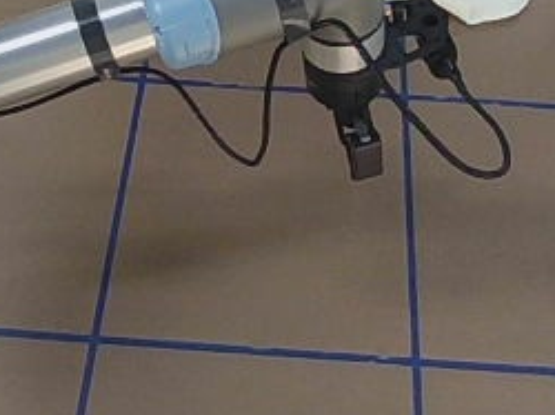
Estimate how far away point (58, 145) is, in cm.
118.2
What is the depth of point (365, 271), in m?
1.073
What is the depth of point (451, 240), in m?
1.096
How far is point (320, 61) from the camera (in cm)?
70.9
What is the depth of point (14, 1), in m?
1.350
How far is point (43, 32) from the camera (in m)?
0.731
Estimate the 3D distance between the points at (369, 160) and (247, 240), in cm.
36.3
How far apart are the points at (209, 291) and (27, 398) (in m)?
0.253
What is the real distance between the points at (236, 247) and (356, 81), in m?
0.424
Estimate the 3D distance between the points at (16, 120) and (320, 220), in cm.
47.2
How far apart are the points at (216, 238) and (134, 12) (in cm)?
45.2
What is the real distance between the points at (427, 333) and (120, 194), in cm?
44.7
